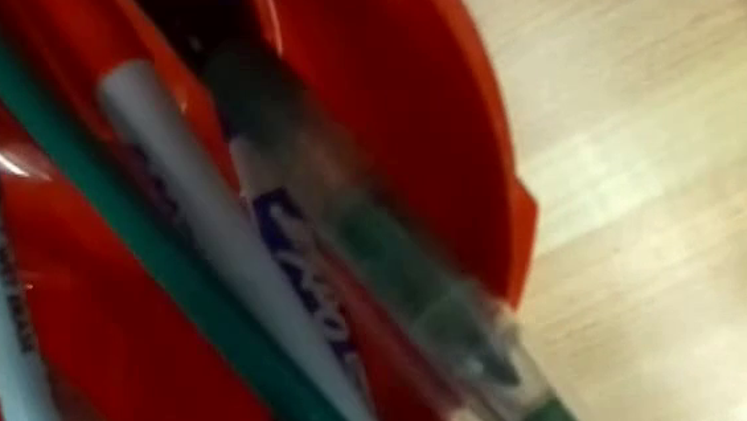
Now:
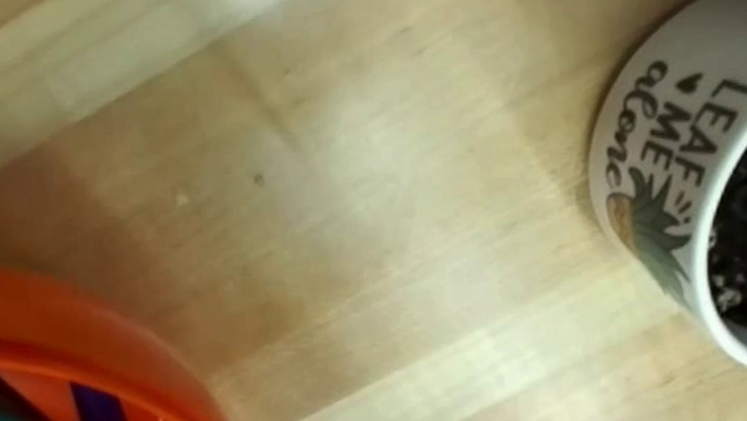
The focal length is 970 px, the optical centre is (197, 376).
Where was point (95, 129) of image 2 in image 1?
out of view
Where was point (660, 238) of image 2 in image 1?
out of view
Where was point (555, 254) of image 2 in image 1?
[691, 28]
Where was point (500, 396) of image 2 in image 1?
[600, 220]
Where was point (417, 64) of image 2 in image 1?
out of view
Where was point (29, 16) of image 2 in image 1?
out of view
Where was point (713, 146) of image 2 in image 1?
out of view
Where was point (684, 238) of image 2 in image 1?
out of view
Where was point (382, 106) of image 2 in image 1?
out of view
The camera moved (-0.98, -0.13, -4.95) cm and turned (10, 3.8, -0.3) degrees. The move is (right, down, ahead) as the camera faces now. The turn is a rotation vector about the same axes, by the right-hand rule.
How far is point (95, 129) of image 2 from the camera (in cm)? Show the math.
In image 1: out of view, so can't triangulate
Estimated depth ~ 23.0 cm
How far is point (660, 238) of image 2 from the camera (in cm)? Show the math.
In image 1: out of view, so can't triangulate
Estimated depth ~ 21.2 cm
